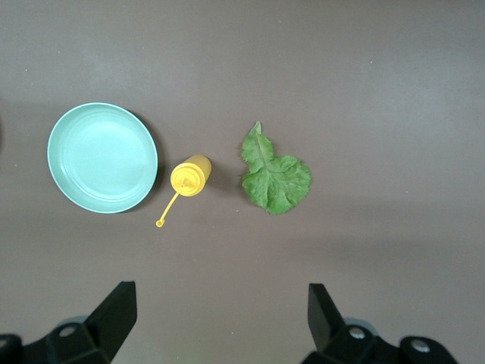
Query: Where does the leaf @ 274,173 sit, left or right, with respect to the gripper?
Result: right
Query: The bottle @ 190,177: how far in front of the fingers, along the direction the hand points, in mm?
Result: 240
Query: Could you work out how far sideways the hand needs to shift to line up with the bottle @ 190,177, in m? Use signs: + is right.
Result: -0.060
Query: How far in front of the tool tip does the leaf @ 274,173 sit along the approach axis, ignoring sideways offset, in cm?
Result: 37.7
